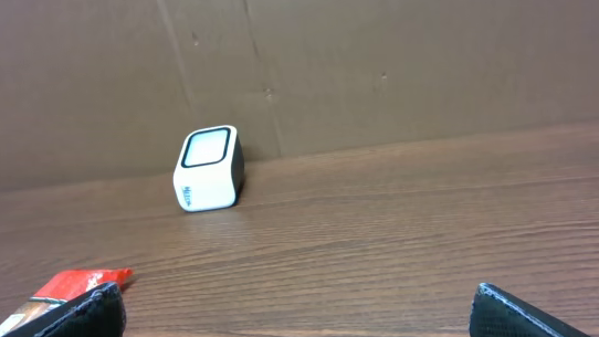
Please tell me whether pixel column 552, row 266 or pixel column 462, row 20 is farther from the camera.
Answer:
pixel column 462, row 20
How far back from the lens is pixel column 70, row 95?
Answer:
68.0 cm
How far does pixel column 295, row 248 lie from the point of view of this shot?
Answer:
41.3 cm
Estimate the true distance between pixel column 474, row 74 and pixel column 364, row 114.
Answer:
17.7 cm
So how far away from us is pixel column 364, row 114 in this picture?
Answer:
60.6 cm
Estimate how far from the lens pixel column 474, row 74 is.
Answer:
55.1 cm
